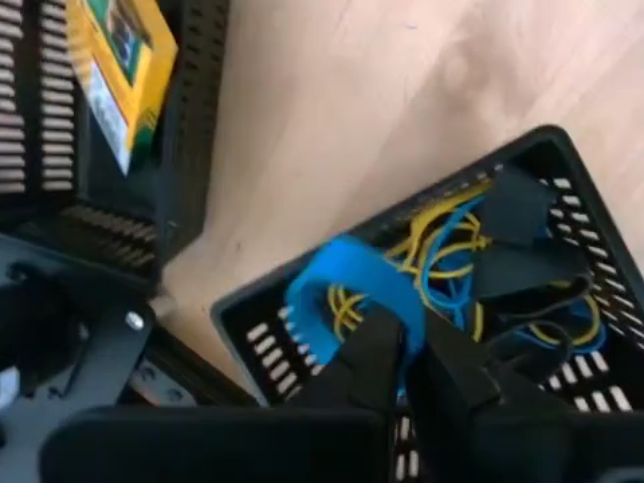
estimated depth of the black basket at (621, 350): 16.5 centimetres
lens-to-spot at pixel (493, 294) distance: 17.1 centimetres
more distant of the spot at pixel (400, 207) / the spot at pixel (203, 374): the spot at pixel (203, 374)
distance camera to the spot at pixel (396, 250): 20.1 centimetres
more distant of the spot at pixel (593, 269) / the spot at pixel (377, 204): the spot at pixel (377, 204)
